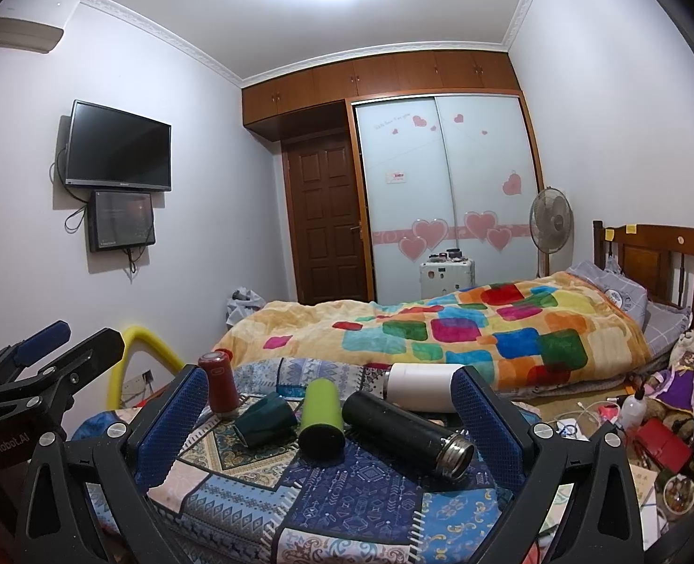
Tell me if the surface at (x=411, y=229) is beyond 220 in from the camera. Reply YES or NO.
NO.

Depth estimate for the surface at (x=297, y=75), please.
2.184 m.

